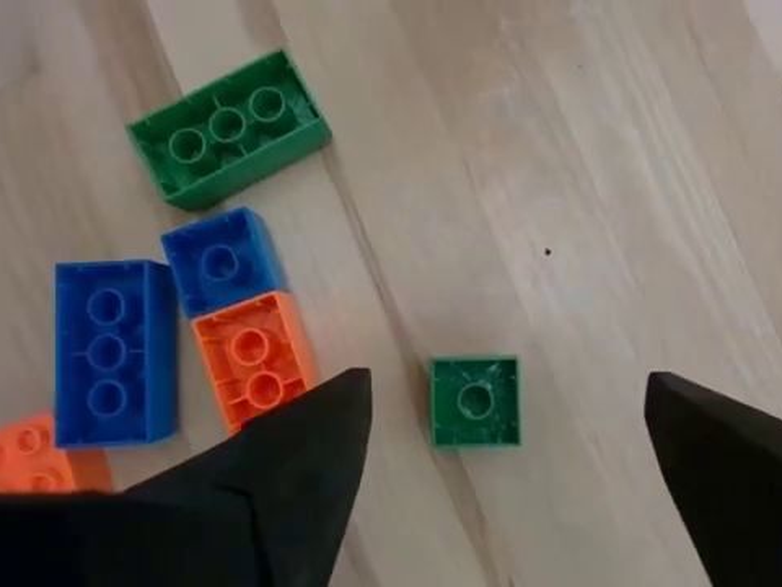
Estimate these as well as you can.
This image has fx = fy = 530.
The scene depth at the long green block at x=230, y=127 is 19.7 cm.
The axial distance from the jaws to the small green block at x=474, y=401 is 7.0 cm.
The sideways and vertical offset from the gripper's axis to the small green block at x=474, y=401 is 0.7 cm to the left and 4.8 cm down.
